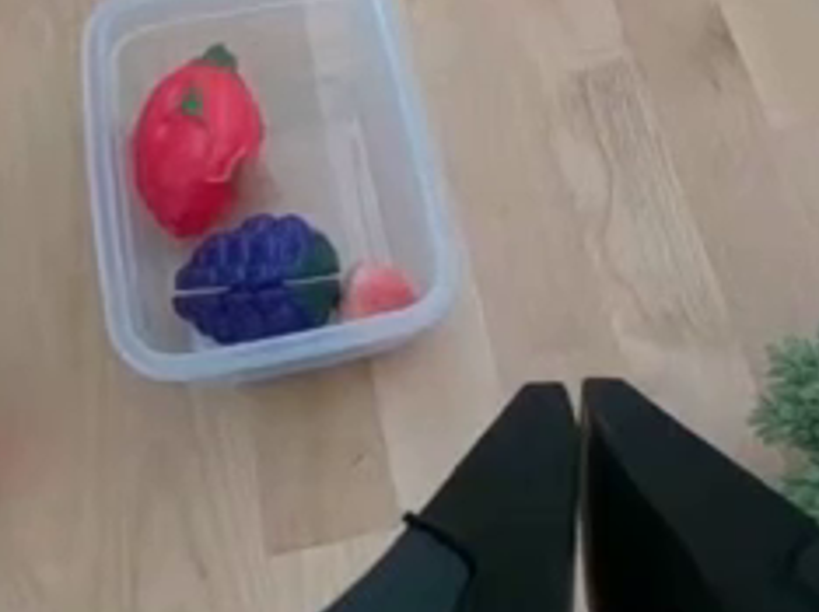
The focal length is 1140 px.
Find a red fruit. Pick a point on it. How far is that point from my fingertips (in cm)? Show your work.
Where the fingertips would meet: at (568, 427), depth ≈ 10.9 cm
Red fruit: at (194, 138), depth ≈ 42.5 cm
Forward = object depth - fingertip depth = 42.5 - 10.9 = 31.6 cm
Right of the fingertips ≈ -11.0 cm
Down from the fingertips ≈ -5.4 cm
Total distance = √(forward² + right² + down²) = √(31.6² + (-11.0)² + (-5.4)²) = 33.9 cm
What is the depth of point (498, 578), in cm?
6.6
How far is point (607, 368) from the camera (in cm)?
43.1
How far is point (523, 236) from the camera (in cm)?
45.9
